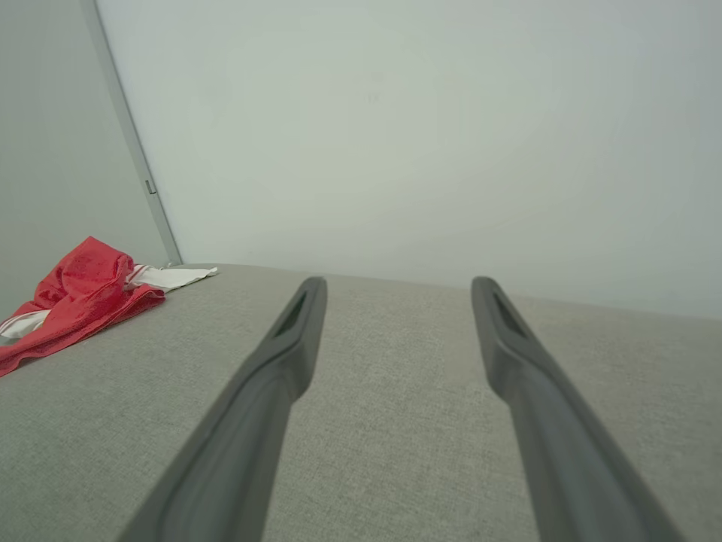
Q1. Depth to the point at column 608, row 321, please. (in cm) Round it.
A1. ~37 cm

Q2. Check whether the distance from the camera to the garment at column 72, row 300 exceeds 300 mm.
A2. yep

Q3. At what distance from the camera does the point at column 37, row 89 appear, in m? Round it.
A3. ~0.76 m

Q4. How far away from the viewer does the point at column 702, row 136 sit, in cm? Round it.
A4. ~42 cm

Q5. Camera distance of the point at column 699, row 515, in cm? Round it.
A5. ~18 cm

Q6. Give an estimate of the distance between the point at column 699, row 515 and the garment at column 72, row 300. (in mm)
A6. ~646 mm

